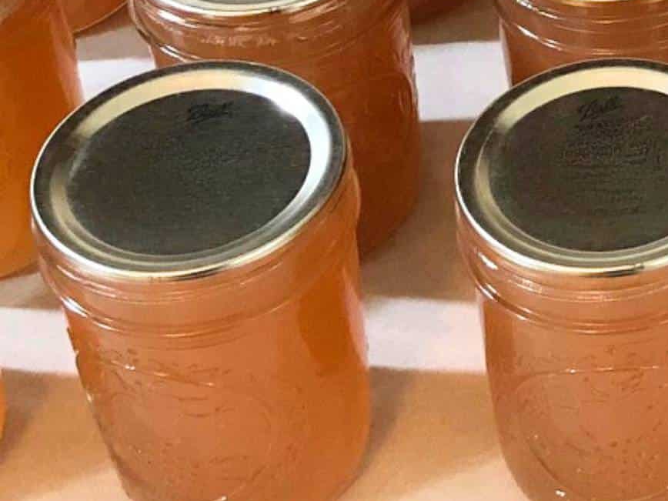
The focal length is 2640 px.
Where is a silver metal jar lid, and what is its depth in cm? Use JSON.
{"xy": [186, 172], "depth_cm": 57.4}
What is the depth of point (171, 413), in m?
0.571
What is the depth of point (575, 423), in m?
0.571
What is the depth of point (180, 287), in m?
0.546
